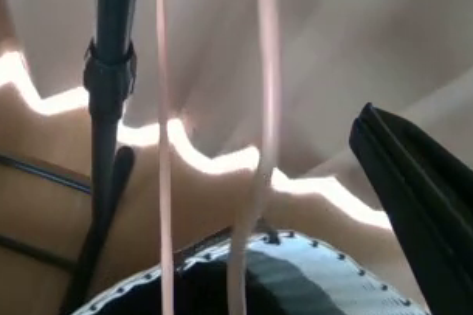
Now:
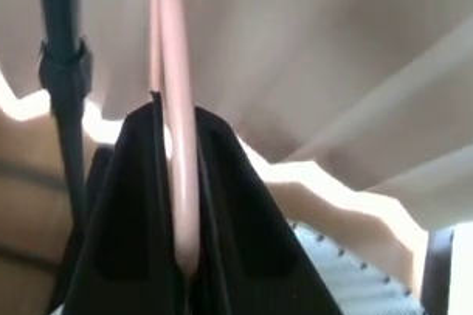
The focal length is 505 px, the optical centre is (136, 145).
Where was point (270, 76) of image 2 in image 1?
[299, 90]
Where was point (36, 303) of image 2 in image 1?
[50, 304]
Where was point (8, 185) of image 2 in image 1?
[29, 182]
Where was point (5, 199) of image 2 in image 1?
[26, 195]
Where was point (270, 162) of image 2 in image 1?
[290, 175]
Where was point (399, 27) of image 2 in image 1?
[435, 49]
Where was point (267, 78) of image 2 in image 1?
[296, 91]
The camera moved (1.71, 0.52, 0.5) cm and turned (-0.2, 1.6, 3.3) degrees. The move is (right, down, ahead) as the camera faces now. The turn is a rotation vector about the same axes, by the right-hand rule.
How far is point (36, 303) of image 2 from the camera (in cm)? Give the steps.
In image 1: (50, 304)
Lens distortion: small
Corrected for the turn = (50, 304) rotated by (0.2, -1.6, -3.3) degrees = (45, 308)
Parallax in x = 45 − 36 = 9 px, too small to triangulate
Depth by eye ≈ 98.7 cm
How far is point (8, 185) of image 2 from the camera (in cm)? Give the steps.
In image 1: (29, 182)
Lens distortion: small
Corrected for the turn = (29, 182) rotated by (0.2, -1.6, -3.3) degrees = (16, 187)
Parallax in x = 16 − 8 = 8 px, too small to triangulate
Depth by eye ≈ 103.0 cm
